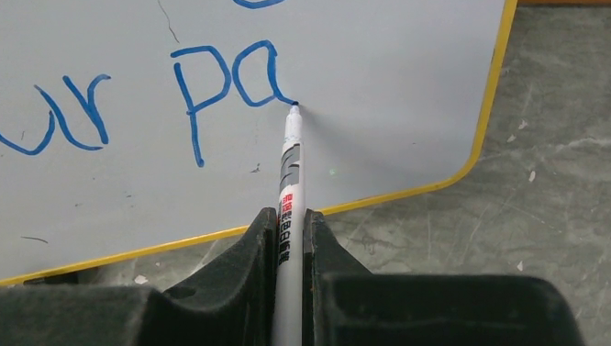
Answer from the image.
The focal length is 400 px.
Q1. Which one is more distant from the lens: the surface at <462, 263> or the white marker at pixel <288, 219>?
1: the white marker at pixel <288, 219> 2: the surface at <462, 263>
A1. 2

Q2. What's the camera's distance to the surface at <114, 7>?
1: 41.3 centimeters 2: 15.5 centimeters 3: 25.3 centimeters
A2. 2

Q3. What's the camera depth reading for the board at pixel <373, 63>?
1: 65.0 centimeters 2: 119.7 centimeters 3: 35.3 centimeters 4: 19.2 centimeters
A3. 4

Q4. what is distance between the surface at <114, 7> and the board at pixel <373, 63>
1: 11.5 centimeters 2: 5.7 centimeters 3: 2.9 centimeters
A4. 1

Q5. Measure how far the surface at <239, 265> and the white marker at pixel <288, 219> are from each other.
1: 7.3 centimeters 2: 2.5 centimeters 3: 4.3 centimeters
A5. 3

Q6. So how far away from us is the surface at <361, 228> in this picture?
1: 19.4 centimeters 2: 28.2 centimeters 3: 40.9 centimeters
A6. 2

